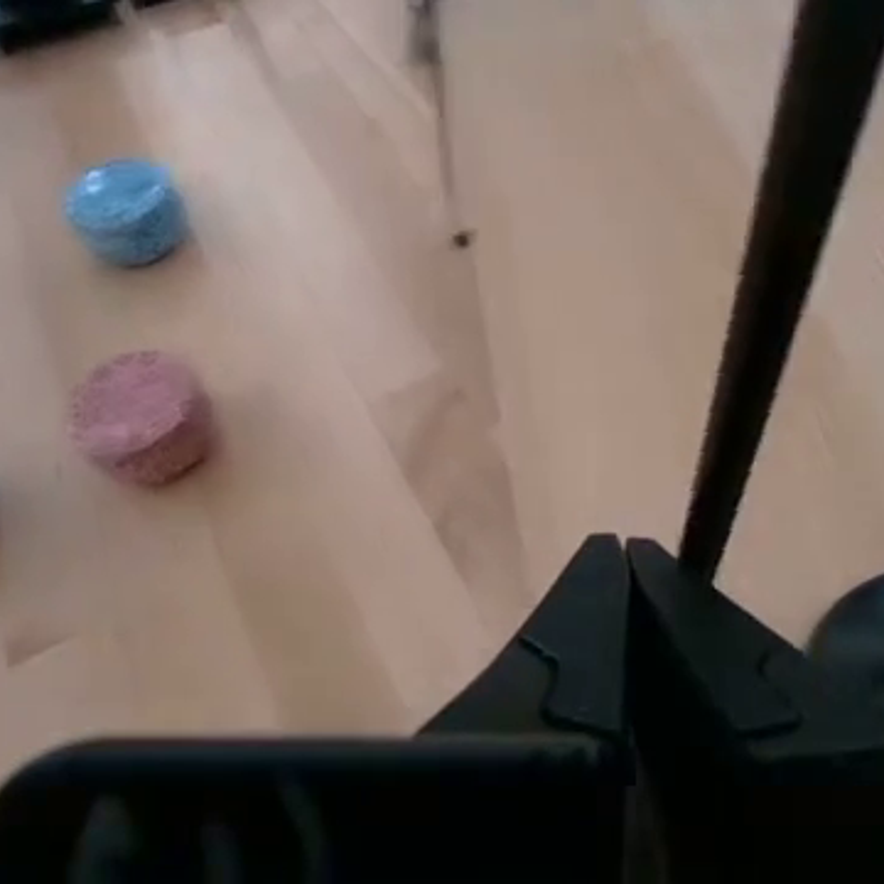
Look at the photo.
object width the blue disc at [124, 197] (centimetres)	5.9
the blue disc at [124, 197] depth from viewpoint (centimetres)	46.4
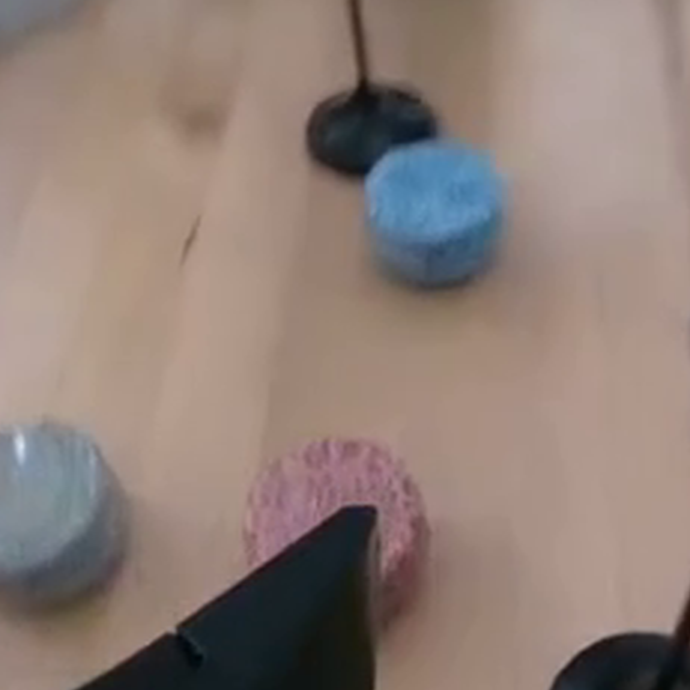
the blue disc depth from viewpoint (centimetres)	43.0
